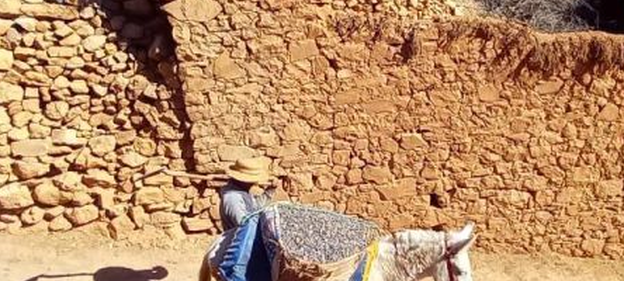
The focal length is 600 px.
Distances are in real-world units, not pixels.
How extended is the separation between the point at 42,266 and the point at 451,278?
3.96m

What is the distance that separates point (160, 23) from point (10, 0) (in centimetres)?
143

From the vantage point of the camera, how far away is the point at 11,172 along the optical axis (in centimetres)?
644

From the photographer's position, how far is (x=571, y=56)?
19.5 ft

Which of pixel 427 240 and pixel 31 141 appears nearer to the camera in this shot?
pixel 427 240

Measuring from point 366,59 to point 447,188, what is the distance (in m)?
1.66

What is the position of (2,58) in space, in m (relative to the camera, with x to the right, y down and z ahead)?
(-2.97, -0.80, 6.35)

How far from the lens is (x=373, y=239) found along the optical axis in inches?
160

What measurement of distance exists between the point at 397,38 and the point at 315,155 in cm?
147

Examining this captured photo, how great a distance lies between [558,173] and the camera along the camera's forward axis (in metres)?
6.30

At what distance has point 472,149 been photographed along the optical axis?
6289 millimetres

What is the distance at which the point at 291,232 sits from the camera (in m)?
3.93

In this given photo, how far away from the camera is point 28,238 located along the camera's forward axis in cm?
638

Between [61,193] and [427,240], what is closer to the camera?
[427,240]

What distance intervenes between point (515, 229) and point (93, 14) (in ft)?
16.4

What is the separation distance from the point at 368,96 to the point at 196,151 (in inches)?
72.7

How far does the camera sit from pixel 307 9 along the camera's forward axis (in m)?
6.01

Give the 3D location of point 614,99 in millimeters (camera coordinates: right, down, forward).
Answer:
(3226, -441, 6062)

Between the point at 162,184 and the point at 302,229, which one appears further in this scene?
the point at 162,184

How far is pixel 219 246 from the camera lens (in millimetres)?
4221

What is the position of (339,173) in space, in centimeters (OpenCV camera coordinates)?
(31, 35, 642)
